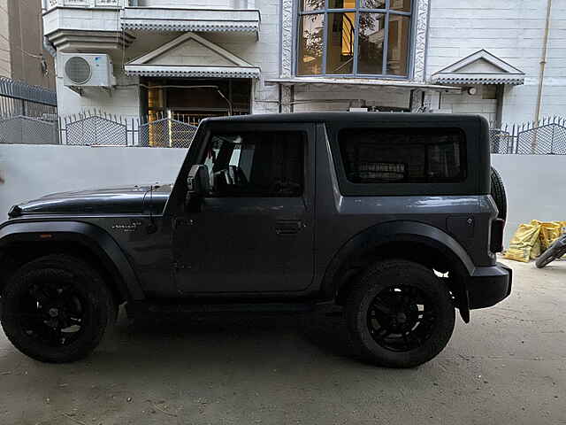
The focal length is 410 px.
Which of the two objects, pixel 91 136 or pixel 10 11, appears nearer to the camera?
pixel 91 136

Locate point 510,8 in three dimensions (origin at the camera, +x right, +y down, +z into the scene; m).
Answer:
(5.36, -4.80, 9.64)

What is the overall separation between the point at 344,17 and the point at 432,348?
8.57m

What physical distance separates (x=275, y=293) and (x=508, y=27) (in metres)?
9.80

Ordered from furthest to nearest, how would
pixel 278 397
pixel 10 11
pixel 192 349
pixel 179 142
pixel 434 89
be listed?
pixel 10 11
pixel 434 89
pixel 179 142
pixel 192 349
pixel 278 397

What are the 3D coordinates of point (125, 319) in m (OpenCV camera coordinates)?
(-1.65, 1.12, 4.29)

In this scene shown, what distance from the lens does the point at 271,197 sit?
3203 millimetres

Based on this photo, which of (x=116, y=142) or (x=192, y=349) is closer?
(x=192, y=349)

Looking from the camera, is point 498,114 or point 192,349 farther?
point 498,114

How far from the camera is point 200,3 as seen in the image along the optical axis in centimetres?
976

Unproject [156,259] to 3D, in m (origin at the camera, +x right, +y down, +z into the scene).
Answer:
(-1.00, 0.37, 3.21)

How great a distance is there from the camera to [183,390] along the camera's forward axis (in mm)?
3012

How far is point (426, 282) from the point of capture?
3.22m

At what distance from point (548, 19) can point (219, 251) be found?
10.5 m

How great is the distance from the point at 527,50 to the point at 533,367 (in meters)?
9.06

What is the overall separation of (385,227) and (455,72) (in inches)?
311

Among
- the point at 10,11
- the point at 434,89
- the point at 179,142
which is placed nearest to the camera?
the point at 179,142

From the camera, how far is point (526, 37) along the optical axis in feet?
32.0

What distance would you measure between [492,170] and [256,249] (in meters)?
2.27

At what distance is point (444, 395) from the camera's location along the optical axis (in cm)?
299

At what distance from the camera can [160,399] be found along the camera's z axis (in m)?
2.90

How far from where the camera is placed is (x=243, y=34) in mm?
9617

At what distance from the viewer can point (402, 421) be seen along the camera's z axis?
2.69m
